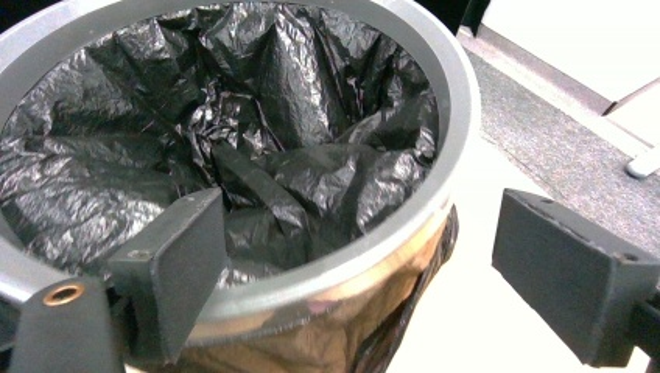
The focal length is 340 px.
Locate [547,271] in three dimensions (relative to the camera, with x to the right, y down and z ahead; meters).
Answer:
(0.051, 0.020, 0.078)

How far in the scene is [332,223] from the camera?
168 mm

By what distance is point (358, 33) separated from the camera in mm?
234

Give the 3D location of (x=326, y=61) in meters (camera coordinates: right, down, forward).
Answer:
(-0.003, -0.094, 0.256)

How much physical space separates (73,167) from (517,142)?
1.546 meters

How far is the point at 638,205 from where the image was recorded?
1.220m

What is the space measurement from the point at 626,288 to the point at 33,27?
11.21 inches

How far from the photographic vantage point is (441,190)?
5.20 inches

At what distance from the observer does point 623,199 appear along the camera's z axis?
1234 mm

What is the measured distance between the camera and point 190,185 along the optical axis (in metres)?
0.241

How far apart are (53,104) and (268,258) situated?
0.525 ft

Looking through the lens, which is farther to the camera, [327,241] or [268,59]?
[268,59]

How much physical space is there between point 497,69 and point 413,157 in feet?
6.013

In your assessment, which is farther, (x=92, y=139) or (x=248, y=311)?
(x=92, y=139)

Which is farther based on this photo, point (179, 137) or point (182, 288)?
point (179, 137)

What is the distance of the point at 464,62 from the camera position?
175 millimetres

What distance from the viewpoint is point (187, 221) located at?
76 millimetres
